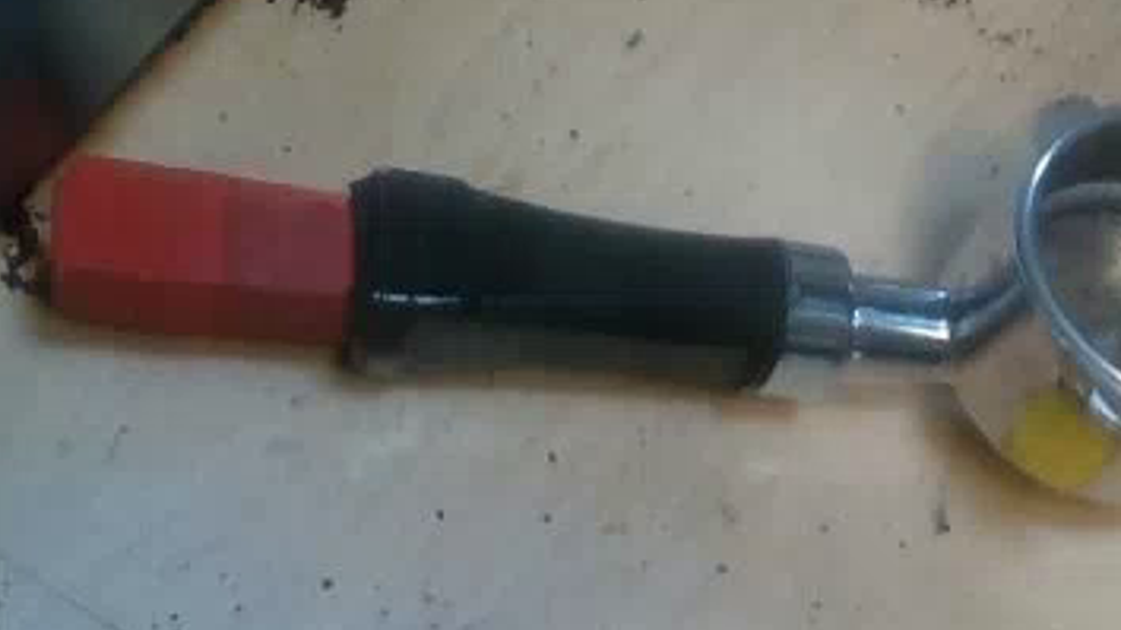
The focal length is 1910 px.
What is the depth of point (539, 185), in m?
0.34
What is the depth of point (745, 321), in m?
0.31
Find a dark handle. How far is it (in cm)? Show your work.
Pixel: (473, 280)
Edge pixels: (358, 269), (788, 291)
Size in the image = √((788 - 358)² + (291 - 269)²) = 431 px
True size ≈ 7.1 cm
Depth = focal length × true size / size in the image = 1910 × 7.1 / 431 = 31.5 cm
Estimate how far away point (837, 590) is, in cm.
31.9
